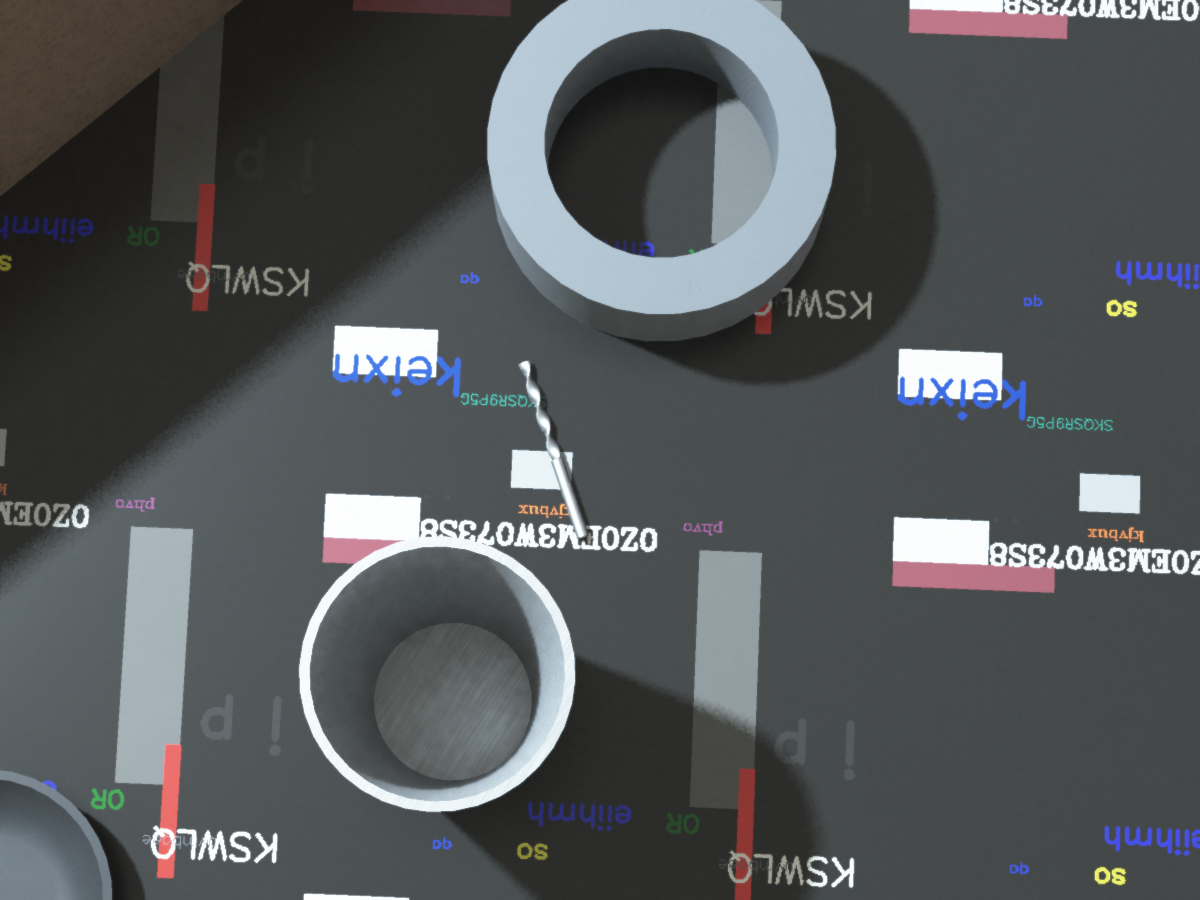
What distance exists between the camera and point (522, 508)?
116.8 centimetres

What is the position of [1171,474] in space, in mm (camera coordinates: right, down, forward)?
(190, 8, 1168)

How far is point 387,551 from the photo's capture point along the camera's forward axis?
1.058 metres

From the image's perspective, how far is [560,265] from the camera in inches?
44.53

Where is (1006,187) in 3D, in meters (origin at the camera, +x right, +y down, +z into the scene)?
(0.137, -0.088, 1.183)

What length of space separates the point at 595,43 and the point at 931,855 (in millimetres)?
287

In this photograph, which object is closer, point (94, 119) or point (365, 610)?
point (365, 610)

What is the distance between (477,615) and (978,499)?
6.75 inches

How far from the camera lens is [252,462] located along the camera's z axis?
3.839 feet

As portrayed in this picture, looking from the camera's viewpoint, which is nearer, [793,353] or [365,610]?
[365,610]

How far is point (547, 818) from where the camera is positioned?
115.2 centimetres

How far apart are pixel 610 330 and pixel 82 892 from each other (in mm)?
253

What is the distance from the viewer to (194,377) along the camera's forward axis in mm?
1175

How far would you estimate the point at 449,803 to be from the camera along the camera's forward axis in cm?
104.6

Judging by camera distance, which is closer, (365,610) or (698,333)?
(365,610)

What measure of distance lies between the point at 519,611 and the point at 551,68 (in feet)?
0.589

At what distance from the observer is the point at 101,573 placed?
3.822ft

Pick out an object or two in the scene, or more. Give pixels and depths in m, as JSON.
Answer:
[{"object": "cup", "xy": [437, 674], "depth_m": 1.155}]
